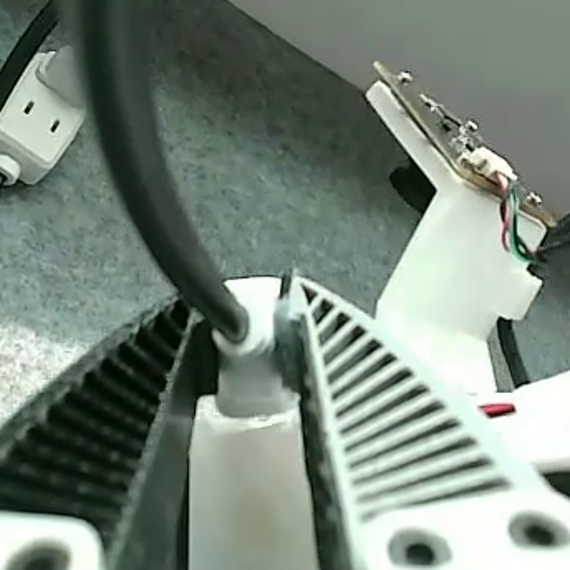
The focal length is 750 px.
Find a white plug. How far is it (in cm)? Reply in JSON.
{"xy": [37, 123], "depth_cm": 29.3}
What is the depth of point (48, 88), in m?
0.30
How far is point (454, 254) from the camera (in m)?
0.16
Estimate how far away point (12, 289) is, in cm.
27.5
